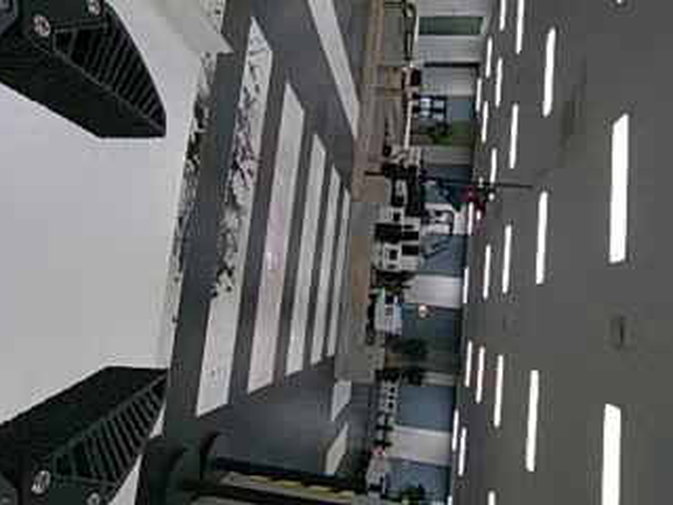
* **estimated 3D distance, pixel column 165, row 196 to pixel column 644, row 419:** 12.2 ft.
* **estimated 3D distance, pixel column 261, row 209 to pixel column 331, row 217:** 7.5 ft.
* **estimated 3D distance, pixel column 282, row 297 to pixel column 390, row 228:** 19.5 ft.
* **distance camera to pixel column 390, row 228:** 30.9 ft.
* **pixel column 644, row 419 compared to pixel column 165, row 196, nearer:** Pixel column 165, row 196.
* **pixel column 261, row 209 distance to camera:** 10.1 ft.
